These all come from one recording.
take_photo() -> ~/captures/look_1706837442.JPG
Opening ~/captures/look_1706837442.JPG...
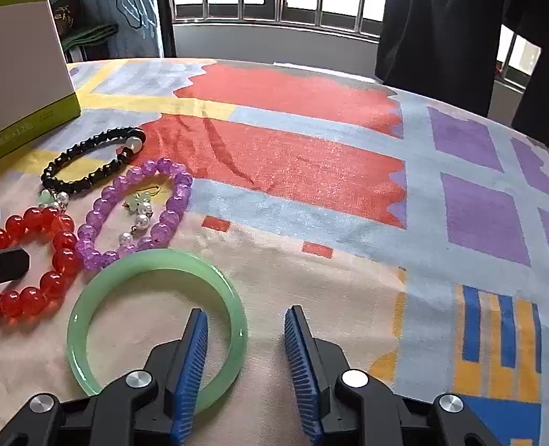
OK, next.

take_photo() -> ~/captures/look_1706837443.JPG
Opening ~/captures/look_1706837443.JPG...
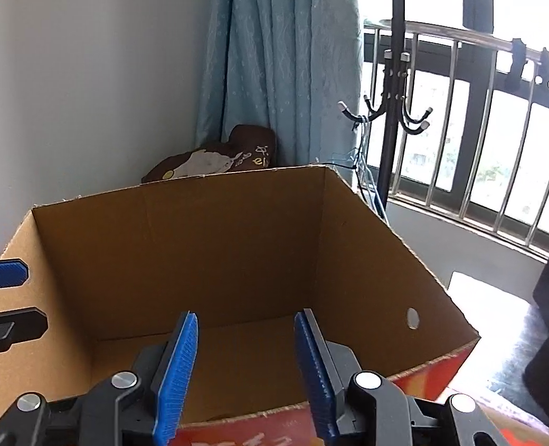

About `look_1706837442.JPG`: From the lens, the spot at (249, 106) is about 236 millimeters away.
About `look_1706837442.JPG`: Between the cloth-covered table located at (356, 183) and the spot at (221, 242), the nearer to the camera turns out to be the spot at (221, 242).
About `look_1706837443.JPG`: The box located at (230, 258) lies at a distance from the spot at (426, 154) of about 877 millimeters.
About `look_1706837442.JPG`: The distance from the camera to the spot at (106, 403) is 61 millimeters.
